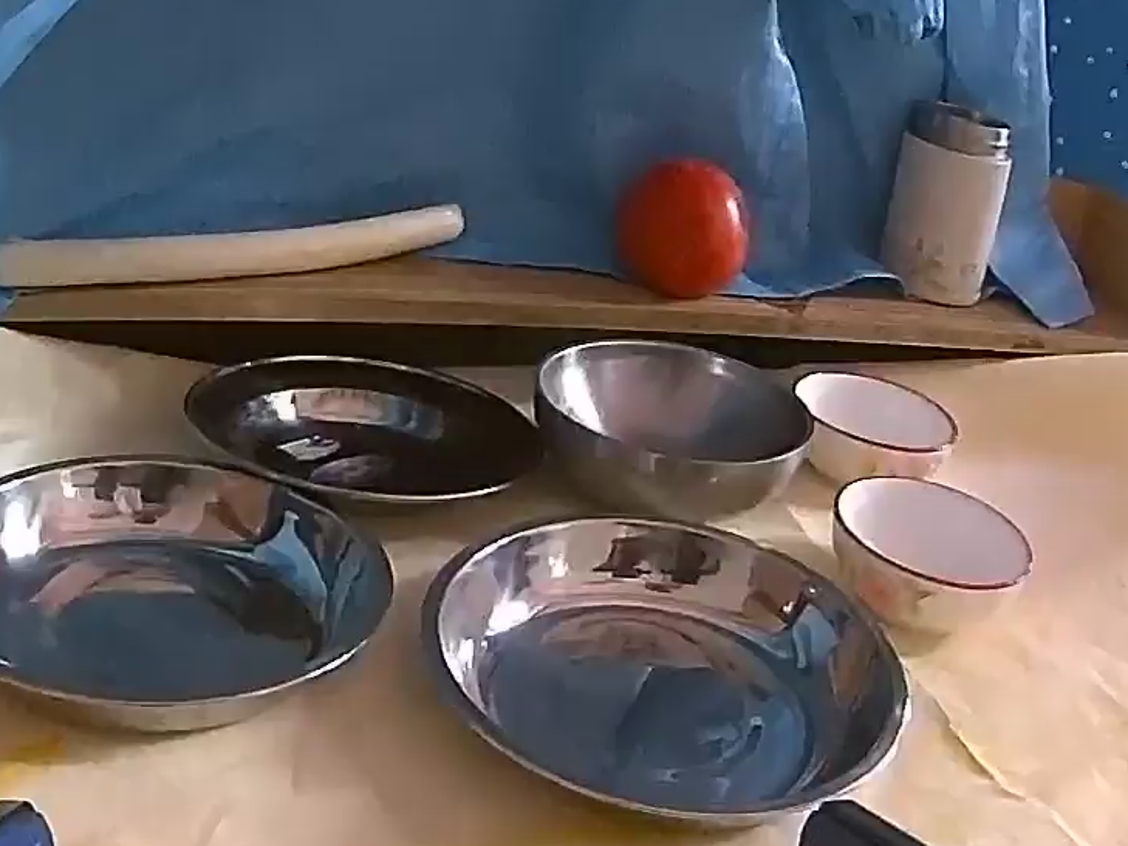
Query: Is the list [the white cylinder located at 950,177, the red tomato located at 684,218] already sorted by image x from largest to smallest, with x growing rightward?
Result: yes
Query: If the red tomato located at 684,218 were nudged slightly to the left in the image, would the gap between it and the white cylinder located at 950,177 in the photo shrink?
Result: no
